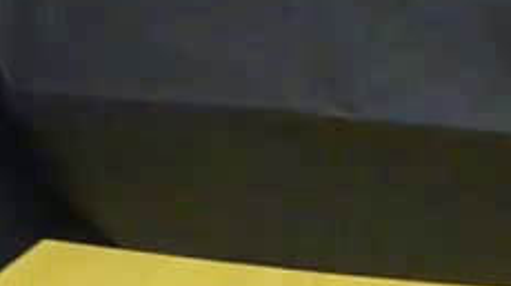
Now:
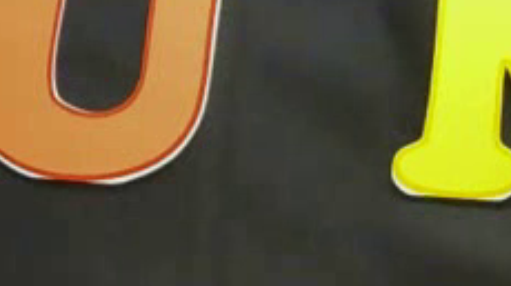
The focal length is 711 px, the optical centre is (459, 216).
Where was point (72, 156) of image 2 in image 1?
out of view
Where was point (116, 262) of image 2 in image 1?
[208, 36]
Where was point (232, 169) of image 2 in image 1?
out of view
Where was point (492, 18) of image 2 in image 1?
out of view
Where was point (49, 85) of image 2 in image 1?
out of view
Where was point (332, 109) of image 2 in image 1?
out of view
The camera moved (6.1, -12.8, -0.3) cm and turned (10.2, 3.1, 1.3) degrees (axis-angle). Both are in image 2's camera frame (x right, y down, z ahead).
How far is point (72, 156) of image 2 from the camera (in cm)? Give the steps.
In image 1: out of view, so can't triangulate
Estimated depth ~ 62.9 cm
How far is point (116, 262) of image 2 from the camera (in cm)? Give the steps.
In image 1: (208, 36)
Lens distortion: too large to triangulate
Estimated depth ~ 64.6 cm
